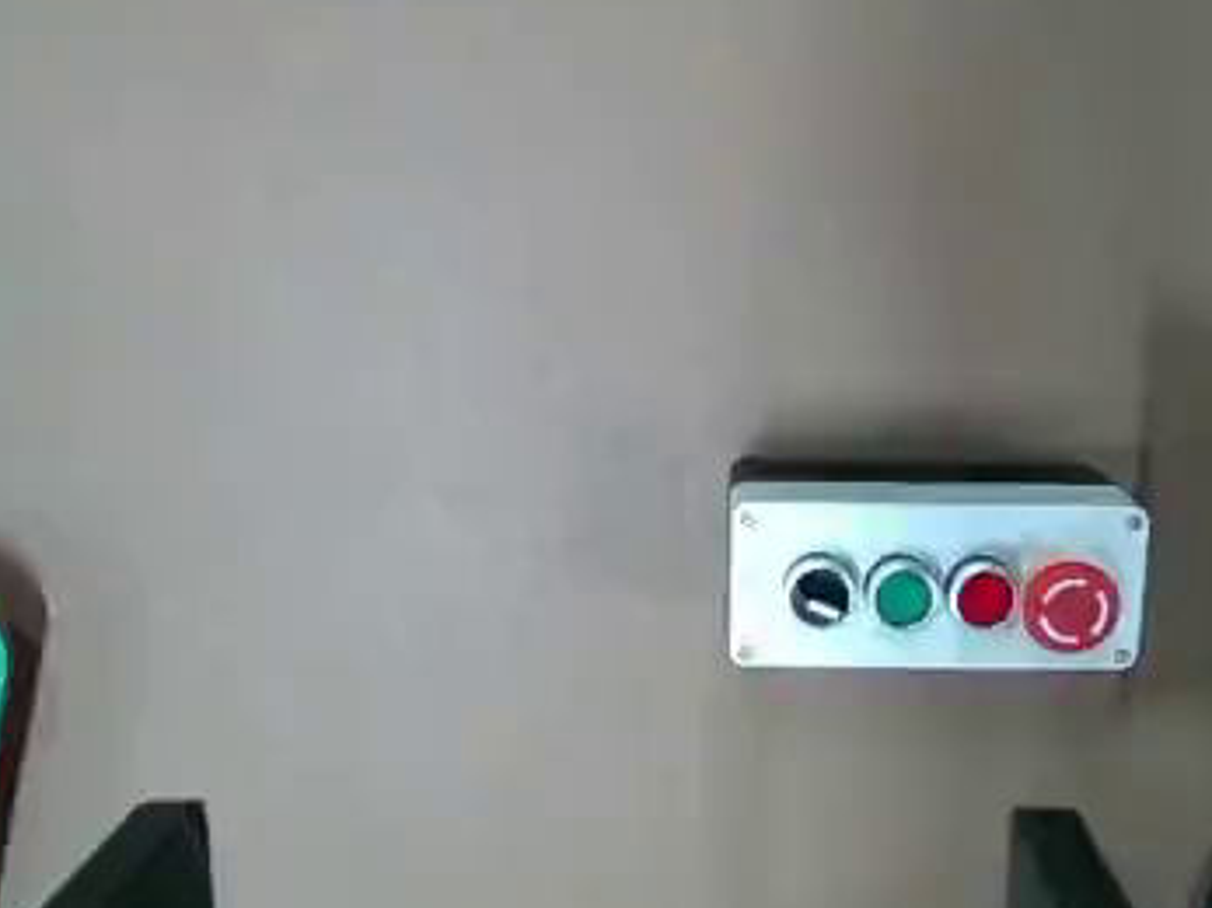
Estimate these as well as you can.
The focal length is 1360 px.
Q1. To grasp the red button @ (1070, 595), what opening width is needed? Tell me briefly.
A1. The span of the red button @ (1070, 595) from edge to edge is 0.038 m.

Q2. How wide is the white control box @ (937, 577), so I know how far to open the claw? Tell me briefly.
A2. A gripper closing on the white control box @ (937, 577) needs an opening of about 0.076 m.

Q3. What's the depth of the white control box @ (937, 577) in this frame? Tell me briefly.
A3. In camera coordinates, the white control box @ (937, 577) has a depth of 0.552 m.

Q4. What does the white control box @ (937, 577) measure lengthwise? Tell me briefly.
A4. The length of the white control box @ (937, 577) is about 0.168 m.

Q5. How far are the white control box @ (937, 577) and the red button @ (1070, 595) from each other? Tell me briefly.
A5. Straight-line distance, the white control box @ (937, 577) to the red button @ (1070, 595): 0.053 m.

